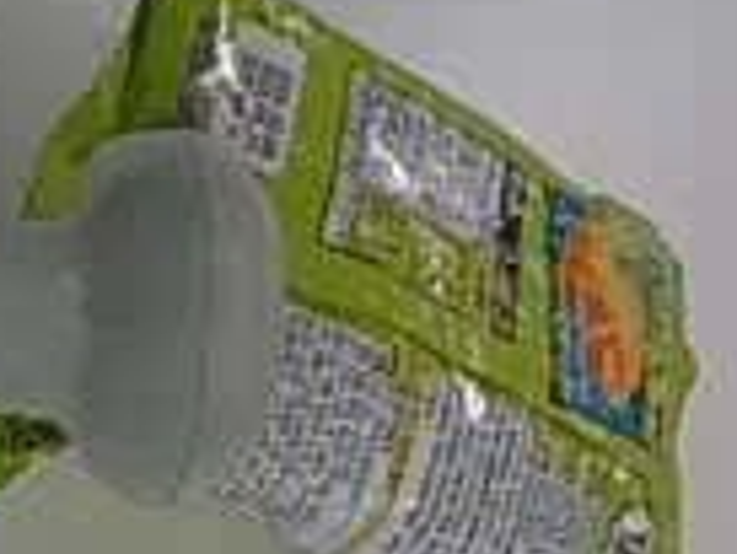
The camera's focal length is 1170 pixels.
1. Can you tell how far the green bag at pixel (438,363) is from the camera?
It's 30.0 cm away.
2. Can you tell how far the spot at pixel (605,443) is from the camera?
It's 33.2 cm away.
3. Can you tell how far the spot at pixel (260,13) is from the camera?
It's 30.4 cm away.
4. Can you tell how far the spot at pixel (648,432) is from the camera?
It's 34.8 cm away.
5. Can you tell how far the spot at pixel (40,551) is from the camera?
It's 28.2 cm away.
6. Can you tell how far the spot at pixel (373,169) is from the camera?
It's 30.9 cm away.
